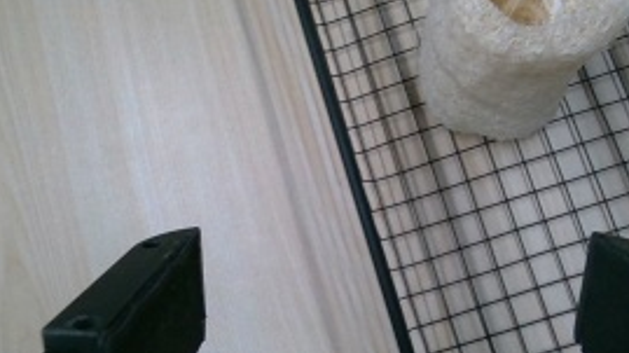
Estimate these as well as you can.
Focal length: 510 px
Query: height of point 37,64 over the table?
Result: 0 mm.
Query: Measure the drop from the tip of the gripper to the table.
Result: 111 mm.
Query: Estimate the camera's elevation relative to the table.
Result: 223 mm.
